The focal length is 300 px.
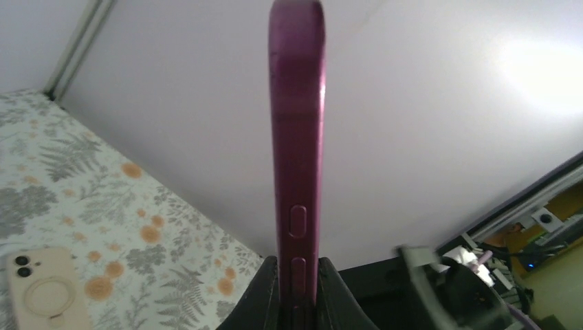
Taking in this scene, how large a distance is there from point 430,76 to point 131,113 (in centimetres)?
69.8

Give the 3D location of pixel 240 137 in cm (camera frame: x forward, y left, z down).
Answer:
(73.0, 12.8, -6.6)

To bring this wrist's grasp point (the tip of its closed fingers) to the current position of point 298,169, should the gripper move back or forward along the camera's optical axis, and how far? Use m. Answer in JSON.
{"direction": "back", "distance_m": 0.039}

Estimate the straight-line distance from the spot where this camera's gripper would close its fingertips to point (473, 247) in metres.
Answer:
0.440

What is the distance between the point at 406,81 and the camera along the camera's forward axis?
64.9 centimetres

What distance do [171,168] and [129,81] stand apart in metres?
0.230

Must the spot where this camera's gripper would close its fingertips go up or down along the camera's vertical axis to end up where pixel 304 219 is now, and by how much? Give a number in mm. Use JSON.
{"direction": "up", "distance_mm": 23}

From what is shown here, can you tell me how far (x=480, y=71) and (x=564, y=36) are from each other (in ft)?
0.526

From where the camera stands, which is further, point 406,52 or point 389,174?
point 389,174

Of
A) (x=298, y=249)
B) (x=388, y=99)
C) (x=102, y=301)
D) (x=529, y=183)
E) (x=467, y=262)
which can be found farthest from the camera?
(x=529, y=183)

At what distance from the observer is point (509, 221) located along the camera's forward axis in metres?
0.750

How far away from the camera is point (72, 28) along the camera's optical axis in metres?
0.612

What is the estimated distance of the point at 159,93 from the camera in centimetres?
69.5

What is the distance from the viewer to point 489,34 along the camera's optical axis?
0.600 meters

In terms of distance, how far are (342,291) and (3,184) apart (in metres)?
0.628

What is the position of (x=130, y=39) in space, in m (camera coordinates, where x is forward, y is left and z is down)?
(0.649, 0.357, -0.274)

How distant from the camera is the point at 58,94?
69.6 centimetres

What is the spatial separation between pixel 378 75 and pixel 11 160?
0.712 metres

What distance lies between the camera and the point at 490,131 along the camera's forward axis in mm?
682

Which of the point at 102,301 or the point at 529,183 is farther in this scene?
the point at 529,183

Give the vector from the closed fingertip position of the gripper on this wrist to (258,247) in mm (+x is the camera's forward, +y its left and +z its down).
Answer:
(738, 97, 200)

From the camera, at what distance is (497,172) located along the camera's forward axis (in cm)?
72.4

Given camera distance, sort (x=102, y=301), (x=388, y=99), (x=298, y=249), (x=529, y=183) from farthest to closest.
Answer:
1. (x=529, y=183)
2. (x=388, y=99)
3. (x=102, y=301)
4. (x=298, y=249)

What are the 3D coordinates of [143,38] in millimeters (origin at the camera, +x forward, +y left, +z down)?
(646, 327, -276)

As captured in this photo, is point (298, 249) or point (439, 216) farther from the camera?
point (439, 216)

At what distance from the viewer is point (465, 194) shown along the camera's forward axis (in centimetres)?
75.7

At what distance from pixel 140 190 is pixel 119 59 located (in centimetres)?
30.1
